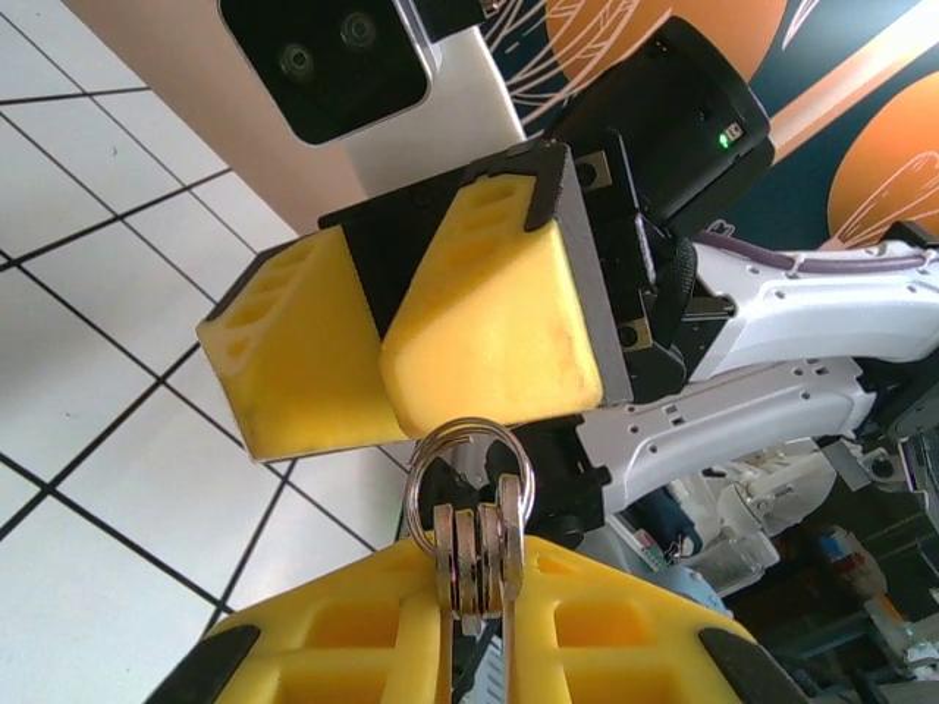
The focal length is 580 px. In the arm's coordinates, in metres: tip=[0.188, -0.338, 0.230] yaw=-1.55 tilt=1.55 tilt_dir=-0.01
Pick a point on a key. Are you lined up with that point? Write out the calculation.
Key: pixel (470, 536)
Spot straight below the gripper: below the picture
Gap right in the picture ≈ -0.016 m
Gap up in the picture ≈ -0.015 m (as if seen from straight overhead; perspective puts the point's pixel above the landing spot)
Picture right, in the arm's axes = (cos(yaw), sin(yaw)) = (cos(-1.55), sin(-1.55)) = (0.021, -1.000)
Picture up, in the arm's axes = (-sin(yaw), cos(yaw)) = (1.000, 0.021)
Move = gap right · picture right + gap up · picture up = -0.016 · (0.021, -1.000) + (-0.015) · (1.000, 0.021) = (-0.015, 0.016) m
Goal = tip + move = (0.188, -0.338) + (-0.015, 0.016) = (0.173, -0.322) m
Distance to move = √((-0.015)² + 0.016²) = 0.022 m
Lined up (within 0.02 m)? 0.022 ≥ 0.02, so no
